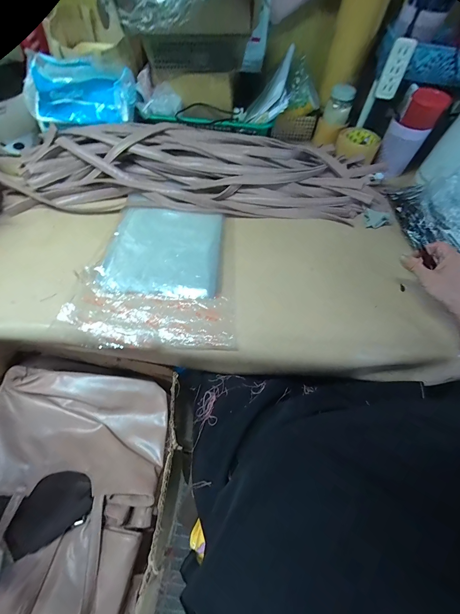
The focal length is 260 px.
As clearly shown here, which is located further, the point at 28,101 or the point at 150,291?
the point at 28,101

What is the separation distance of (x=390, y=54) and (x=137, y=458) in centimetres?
101.6

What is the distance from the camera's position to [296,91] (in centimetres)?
63.7

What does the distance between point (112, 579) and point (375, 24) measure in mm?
1264

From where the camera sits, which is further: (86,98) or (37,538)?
(86,98)

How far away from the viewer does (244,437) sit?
41.6 cm

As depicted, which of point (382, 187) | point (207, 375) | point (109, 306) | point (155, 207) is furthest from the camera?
point (382, 187)

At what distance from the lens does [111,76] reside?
599 mm

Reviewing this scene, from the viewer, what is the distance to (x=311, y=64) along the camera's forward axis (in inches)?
27.97

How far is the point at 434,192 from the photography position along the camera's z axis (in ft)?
1.719

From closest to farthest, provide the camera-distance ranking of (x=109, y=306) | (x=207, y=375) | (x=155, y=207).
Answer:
(x=109, y=306) → (x=207, y=375) → (x=155, y=207)

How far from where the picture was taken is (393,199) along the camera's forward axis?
0.627 metres

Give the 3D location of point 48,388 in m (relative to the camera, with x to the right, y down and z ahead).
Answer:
(-0.415, 0.185, 0.600)

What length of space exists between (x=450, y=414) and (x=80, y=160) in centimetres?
75.8

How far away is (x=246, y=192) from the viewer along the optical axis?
1.961 feet

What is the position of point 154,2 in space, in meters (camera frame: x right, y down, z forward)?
(-0.127, -0.514, 0.444)

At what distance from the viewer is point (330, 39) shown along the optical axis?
64.1cm

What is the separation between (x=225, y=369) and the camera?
1.548 feet

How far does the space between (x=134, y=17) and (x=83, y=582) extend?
96.6cm

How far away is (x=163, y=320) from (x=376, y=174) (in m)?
0.621

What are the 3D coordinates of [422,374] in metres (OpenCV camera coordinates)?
(0.345, 0.121, 0.471)

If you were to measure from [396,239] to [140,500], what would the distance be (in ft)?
2.433

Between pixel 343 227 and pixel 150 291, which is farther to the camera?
pixel 343 227
